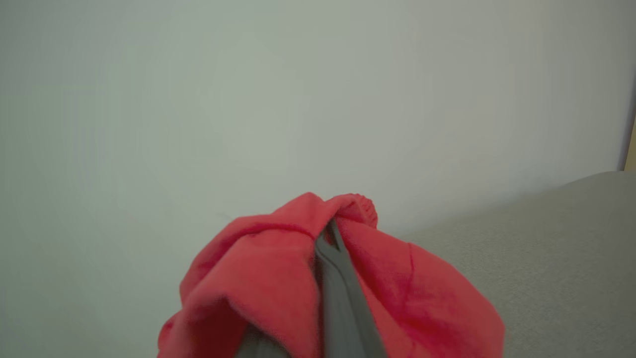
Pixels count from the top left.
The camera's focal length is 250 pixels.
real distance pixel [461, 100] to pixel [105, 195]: 0.795 meters
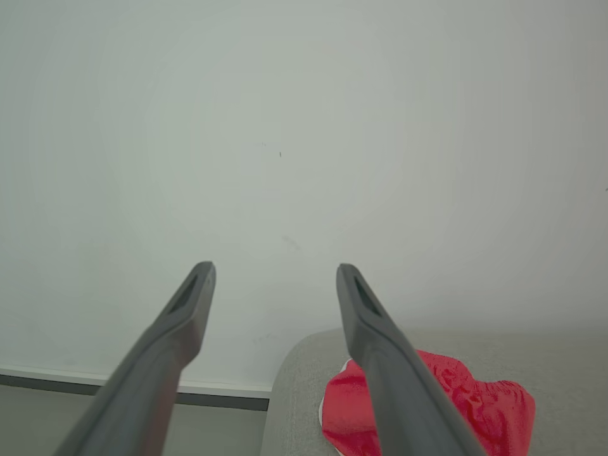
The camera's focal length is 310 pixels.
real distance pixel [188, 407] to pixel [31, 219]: 0.551 meters
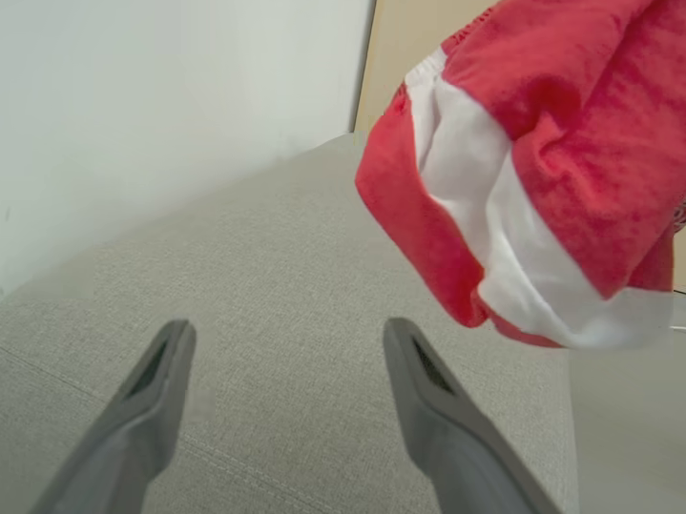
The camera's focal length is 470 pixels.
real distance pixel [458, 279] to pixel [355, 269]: 0.331 meters
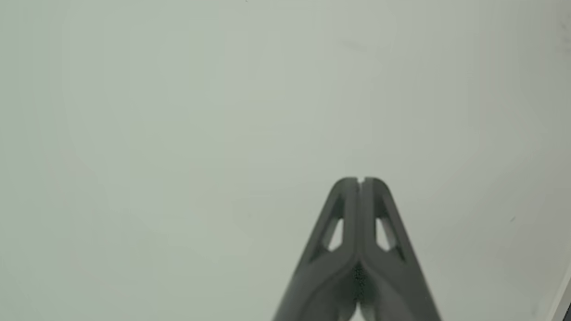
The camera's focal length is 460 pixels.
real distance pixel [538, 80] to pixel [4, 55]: 0.689 meters
